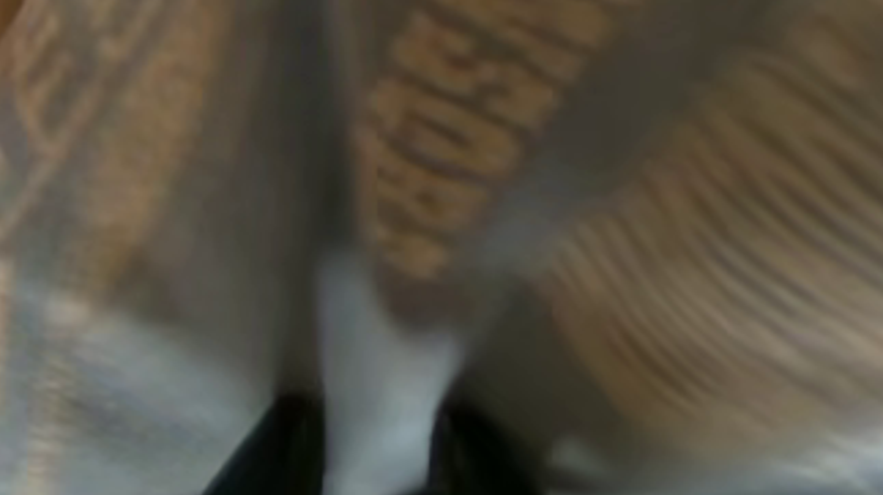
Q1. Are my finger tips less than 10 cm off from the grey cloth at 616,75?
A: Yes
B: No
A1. A

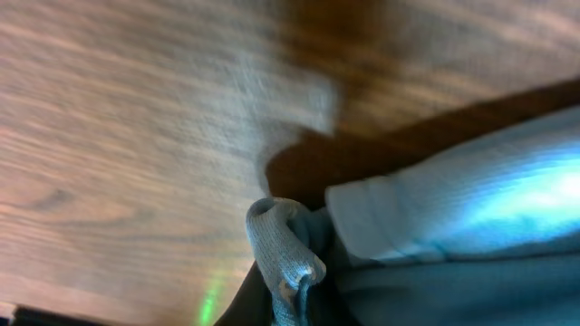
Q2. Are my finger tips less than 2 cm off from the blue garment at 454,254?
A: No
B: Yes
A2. A

